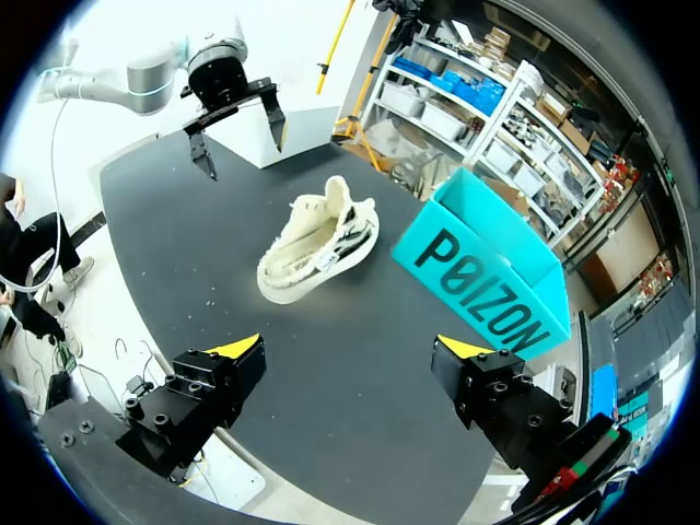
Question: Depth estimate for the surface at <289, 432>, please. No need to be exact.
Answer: ~22 centimeters

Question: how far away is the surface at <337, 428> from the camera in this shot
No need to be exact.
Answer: ~25 centimeters

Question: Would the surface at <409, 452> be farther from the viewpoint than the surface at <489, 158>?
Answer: no

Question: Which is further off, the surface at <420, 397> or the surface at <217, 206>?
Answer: the surface at <217, 206>

